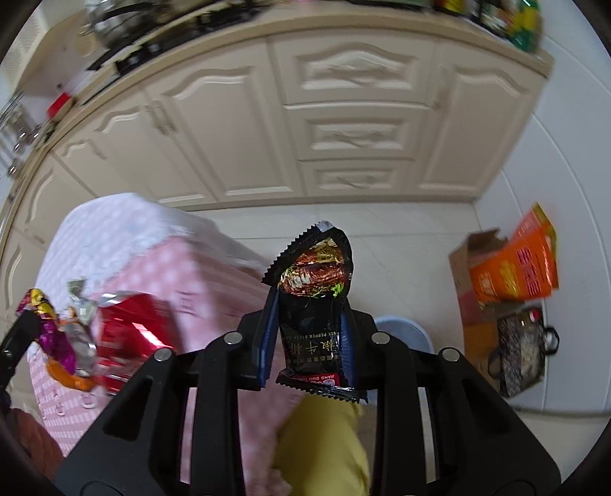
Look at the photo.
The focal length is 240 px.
> Distance of the pale round bin at (x=405, y=332) from the lens? Use inches.
24.0
> Give me the depth of the red wrapper at (x=129, y=324). Use inches.
5.7
> What's the distance to the spot at pixel (x=273, y=245) from the camera position? Use inches.
39.2
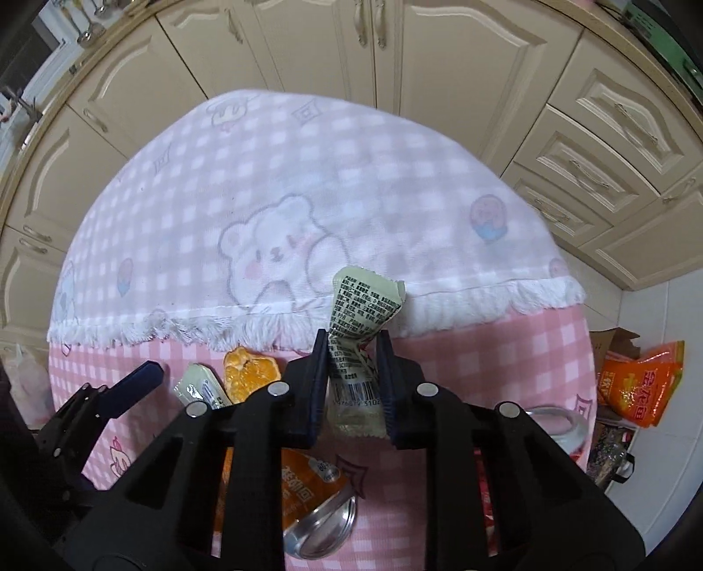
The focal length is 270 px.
> Distance of the spot at pixel (x=435, y=482) from the lens? Use inches.
1.7
> Give me the depth of the twisted green wrapper at (x=358, y=334). Use inches.
4.5
> What's the distance to the tablecloth fringe at (x=462, y=308) from the camera position? Use inches.
5.4
